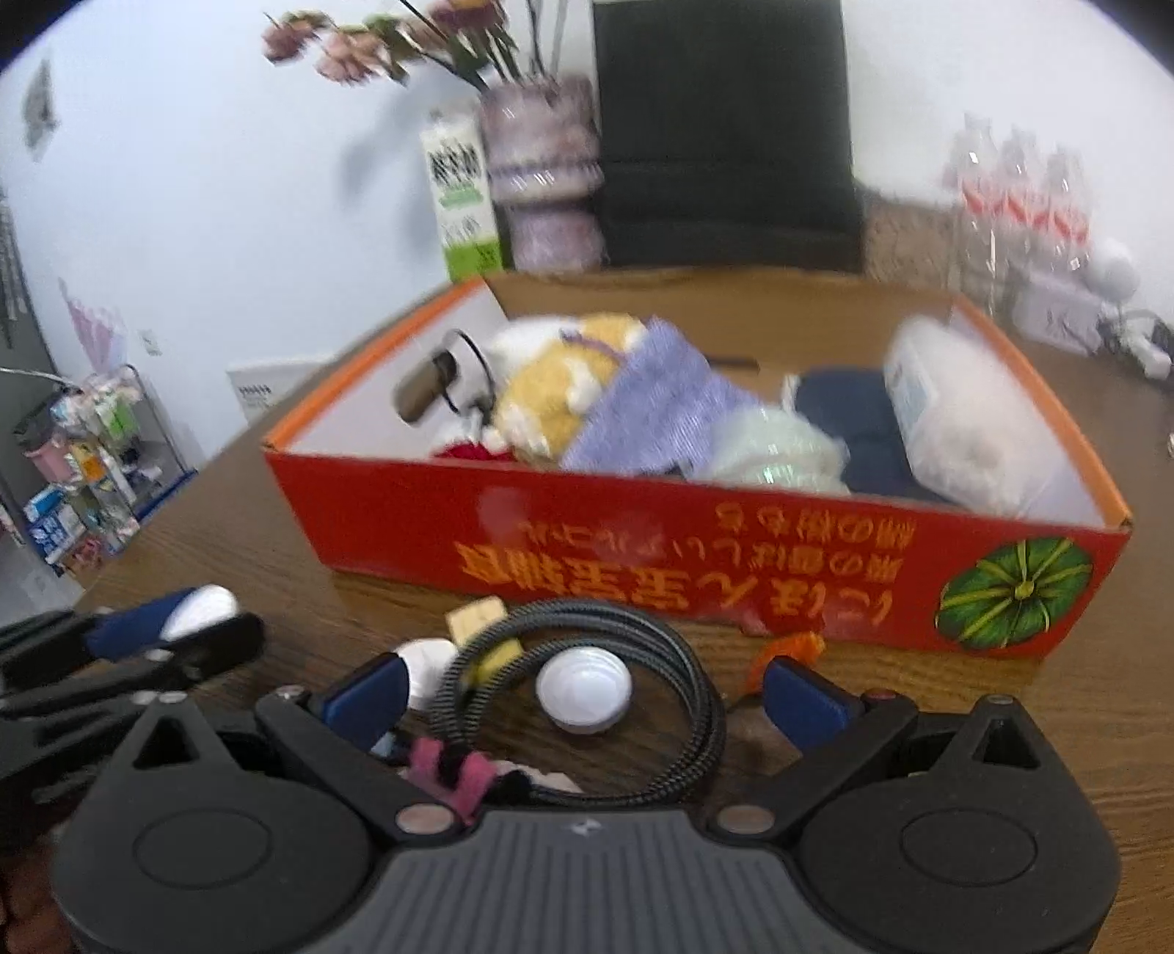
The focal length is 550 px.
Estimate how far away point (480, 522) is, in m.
0.180
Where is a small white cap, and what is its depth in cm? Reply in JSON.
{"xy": [585, 687], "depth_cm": 17.2}
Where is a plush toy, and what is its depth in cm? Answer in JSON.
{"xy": [540, 412], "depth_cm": 24.4}
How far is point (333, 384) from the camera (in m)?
0.232
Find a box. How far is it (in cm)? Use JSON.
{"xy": [845, 568], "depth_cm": 15.2}
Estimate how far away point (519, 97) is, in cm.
42.5
